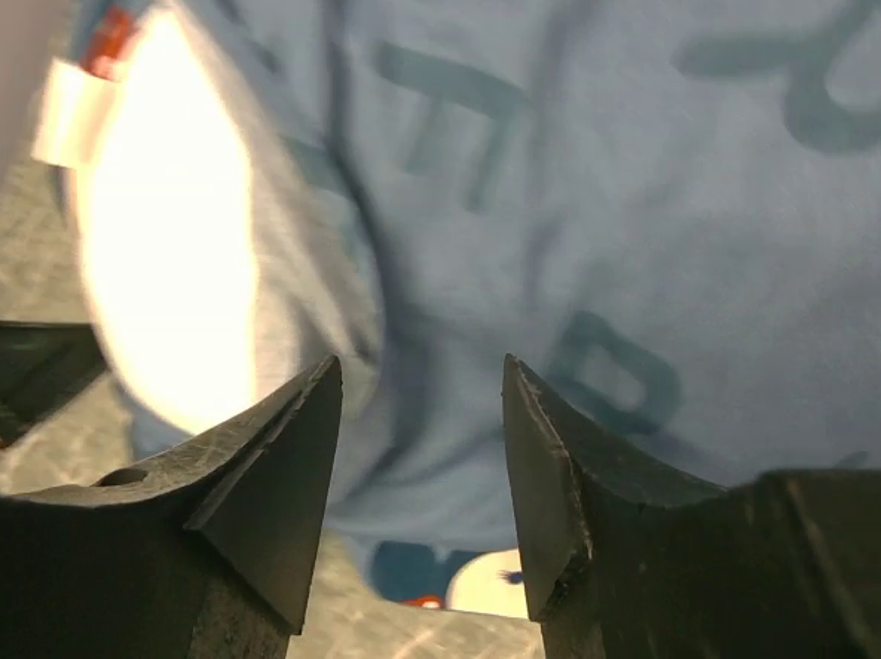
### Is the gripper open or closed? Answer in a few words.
The gripper is open.

### how much further forward from the fingertips to the spot seen at (161, 244)
Still 8.1 centimeters.

### How far left or right of the fingertips is the spot seen at (161, 244)?
It comes to 10.5 centimeters to the left.

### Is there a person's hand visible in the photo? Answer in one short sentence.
No, there is no hand in view.

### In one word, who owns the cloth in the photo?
Unknown

### Work out how far the gripper fingertips are from the spot seen at (621, 169).
7.4 centimeters away.

